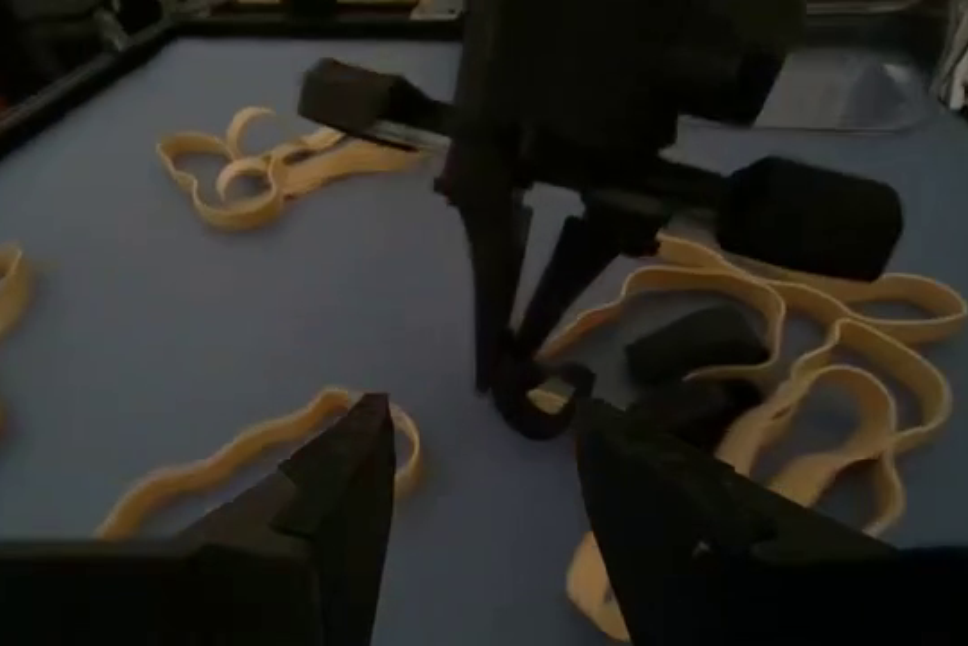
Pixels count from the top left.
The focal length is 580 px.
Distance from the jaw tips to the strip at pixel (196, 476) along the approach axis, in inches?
4.3 inches

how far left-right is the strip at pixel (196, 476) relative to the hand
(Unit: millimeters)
left 112 millimeters

